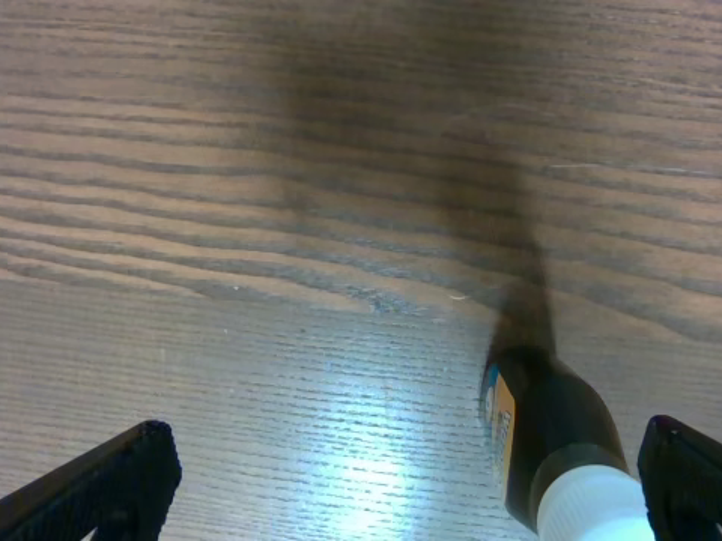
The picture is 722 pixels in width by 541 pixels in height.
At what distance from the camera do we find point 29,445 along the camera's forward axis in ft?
0.77

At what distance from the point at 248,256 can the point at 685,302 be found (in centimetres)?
19.1

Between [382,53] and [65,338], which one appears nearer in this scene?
[382,53]

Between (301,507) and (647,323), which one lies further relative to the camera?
(301,507)

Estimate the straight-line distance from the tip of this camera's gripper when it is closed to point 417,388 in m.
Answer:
0.12

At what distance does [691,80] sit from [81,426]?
30.9 cm

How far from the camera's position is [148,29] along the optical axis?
21.6 centimetres

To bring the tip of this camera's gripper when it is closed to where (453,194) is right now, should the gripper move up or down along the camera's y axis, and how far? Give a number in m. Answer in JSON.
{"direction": "up", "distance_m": 0.067}

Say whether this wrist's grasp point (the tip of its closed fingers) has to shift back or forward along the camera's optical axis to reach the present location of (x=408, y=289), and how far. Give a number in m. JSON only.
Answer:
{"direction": "forward", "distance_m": 0.118}

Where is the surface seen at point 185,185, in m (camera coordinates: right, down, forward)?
(-0.076, -0.037, 0.219)

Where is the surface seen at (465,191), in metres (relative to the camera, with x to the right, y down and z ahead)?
(0.045, -0.034, 0.207)

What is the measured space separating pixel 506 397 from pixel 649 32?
163 mm

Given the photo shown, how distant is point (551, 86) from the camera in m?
0.20

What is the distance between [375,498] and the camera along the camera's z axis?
220 mm

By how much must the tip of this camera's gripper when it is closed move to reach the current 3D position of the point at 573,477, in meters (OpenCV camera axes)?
(0.045, 0.016, 0.018)

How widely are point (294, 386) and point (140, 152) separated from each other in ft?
0.40

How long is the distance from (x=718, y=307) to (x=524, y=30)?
146mm

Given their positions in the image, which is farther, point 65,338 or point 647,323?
point 65,338

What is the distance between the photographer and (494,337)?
0.21 metres

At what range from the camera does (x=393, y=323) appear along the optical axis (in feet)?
0.70

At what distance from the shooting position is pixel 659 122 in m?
0.20

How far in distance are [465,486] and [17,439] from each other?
0.679 ft

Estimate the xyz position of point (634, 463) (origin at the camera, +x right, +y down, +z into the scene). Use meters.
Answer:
(0.122, 0.086, 0.208)

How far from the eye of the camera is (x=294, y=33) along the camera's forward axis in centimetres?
21.0

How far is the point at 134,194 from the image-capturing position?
0.22 m
